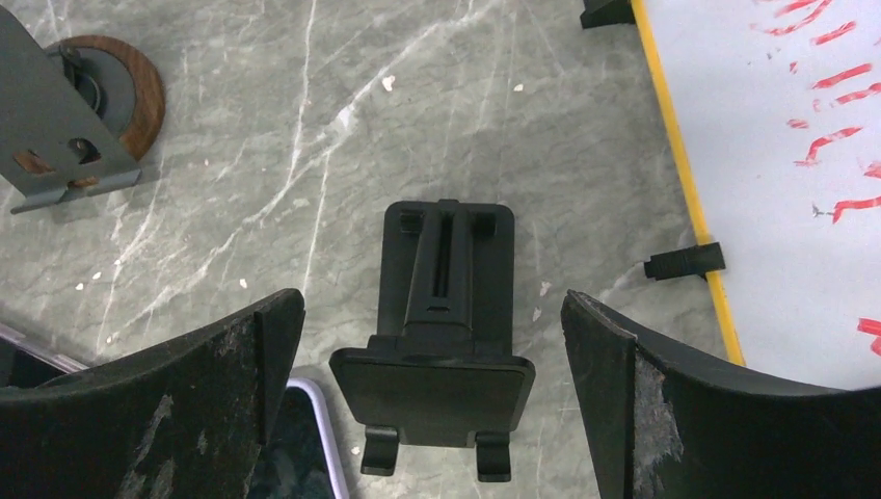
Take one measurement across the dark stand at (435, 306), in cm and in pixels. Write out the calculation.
Physical size ≈ 11.5 cm
Endpoints: (428, 445), (442, 201)
Apparent size = √((442 − 428)² + (445 − 201)²) = 244 px
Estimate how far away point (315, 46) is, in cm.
27.1
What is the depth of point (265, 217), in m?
0.254
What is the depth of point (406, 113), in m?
0.262
